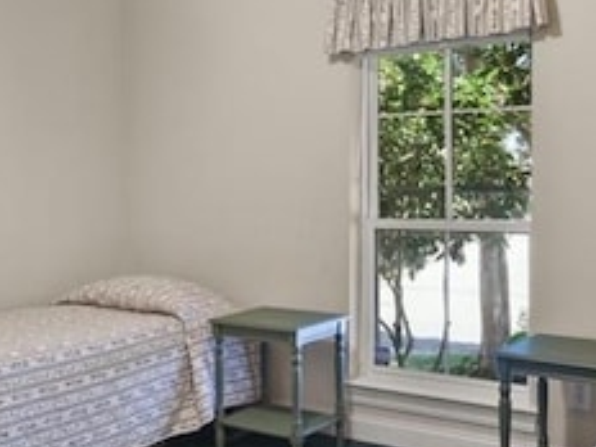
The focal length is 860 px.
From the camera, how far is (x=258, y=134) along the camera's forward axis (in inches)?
172

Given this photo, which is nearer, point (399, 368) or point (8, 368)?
point (8, 368)

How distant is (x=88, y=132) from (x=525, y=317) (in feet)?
8.32

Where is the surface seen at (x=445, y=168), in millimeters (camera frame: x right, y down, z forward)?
(666, -252, 3899)

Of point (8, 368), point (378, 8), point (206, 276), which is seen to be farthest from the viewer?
point (206, 276)

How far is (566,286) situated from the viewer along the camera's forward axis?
11.6ft

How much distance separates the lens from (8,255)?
14.3 ft

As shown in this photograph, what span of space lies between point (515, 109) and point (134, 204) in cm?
226

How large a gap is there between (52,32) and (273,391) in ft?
7.31

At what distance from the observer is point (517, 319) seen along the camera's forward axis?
12.3 ft

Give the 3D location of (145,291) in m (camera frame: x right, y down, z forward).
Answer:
(-0.75, 0.33, 4.19)

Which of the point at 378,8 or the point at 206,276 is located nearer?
the point at 378,8

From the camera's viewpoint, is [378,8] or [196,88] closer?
[378,8]

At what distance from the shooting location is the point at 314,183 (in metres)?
4.17

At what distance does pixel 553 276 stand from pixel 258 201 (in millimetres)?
1537

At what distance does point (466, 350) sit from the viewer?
392 cm

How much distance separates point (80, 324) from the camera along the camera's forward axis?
12.5 feet

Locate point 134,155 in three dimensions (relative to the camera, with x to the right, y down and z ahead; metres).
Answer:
(-0.94, -0.39, 4.88)

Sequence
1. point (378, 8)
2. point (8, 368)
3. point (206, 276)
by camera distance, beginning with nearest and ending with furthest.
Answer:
point (8, 368), point (378, 8), point (206, 276)

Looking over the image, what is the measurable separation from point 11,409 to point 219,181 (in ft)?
5.77

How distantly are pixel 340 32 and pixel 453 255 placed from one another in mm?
1158

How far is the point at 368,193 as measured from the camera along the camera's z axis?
410 cm

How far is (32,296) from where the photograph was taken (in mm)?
4457
